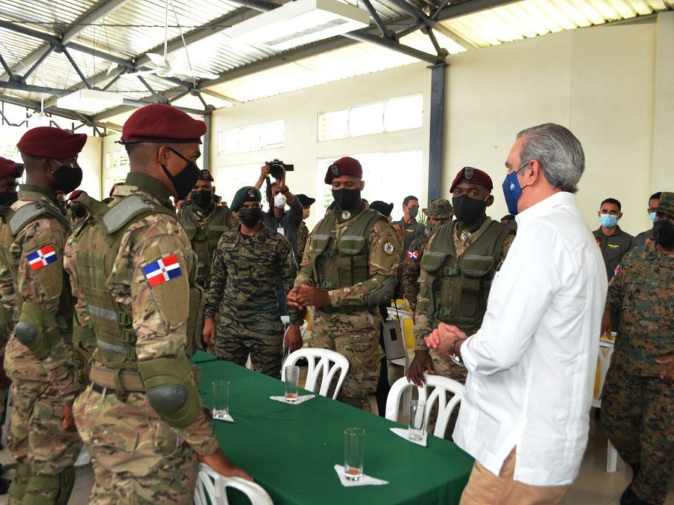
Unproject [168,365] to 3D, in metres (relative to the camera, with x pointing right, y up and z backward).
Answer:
(-0.40, -0.27, -1.33)

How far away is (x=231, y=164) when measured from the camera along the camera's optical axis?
12.9 meters

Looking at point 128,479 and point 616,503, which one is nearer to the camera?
point 128,479

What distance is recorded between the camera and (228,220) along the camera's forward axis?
455 cm

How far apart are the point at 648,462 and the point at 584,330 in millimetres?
1926

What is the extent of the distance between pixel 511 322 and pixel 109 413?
107cm

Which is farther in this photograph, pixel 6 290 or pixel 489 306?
pixel 6 290

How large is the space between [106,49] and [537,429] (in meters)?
11.9

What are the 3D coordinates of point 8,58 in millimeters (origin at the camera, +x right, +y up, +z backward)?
(-7374, 4360, -12492)

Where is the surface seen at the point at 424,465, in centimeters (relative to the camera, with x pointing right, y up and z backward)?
(26, -64, -168)

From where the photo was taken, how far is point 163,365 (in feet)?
4.36

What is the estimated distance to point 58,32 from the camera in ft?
33.2

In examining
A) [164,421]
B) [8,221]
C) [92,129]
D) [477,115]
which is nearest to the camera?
[164,421]

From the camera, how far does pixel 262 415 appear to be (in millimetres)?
2079

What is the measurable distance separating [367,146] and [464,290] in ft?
24.1

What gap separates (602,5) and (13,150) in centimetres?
1543

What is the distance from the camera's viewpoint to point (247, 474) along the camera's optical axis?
1.51 m

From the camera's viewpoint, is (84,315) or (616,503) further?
(616,503)

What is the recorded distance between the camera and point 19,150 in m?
2.26

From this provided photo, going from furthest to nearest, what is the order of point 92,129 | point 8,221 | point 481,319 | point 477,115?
1. point 92,129
2. point 477,115
3. point 481,319
4. point 8,221

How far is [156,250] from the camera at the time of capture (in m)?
1.39

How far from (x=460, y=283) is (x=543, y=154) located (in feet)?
4.84

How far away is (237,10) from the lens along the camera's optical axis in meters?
8.59
